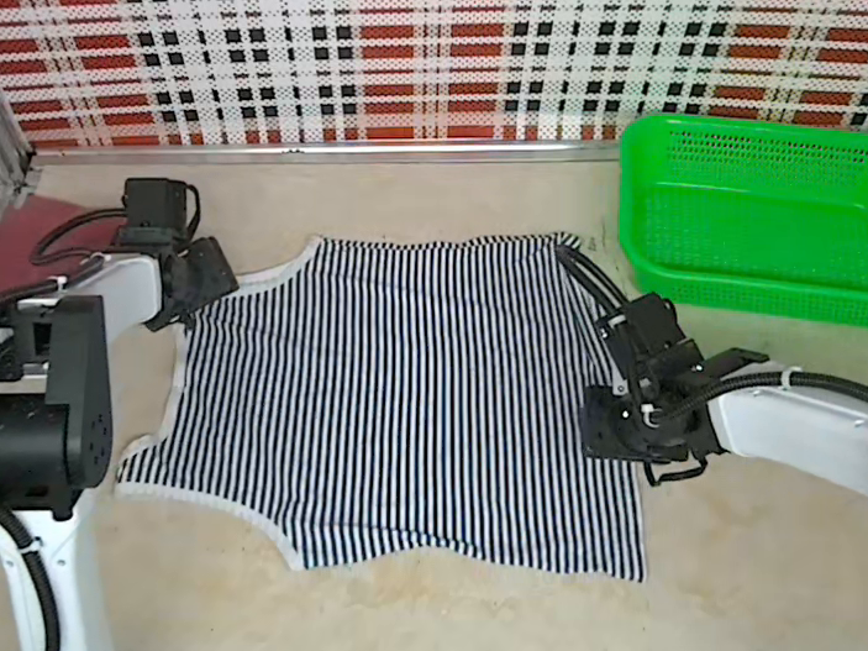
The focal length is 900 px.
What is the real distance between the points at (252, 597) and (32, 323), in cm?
39.1
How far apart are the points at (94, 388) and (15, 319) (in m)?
0.079
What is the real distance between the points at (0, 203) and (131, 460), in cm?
51.1
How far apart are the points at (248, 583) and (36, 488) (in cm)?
35.6
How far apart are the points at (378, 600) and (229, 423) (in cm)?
25.0
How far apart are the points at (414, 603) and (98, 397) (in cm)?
41.2
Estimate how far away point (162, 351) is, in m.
1.036
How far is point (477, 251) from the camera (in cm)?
111.8
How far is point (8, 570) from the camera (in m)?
0.600
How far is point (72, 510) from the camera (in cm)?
58.7
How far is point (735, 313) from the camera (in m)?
1.073
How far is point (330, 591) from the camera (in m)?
0.867
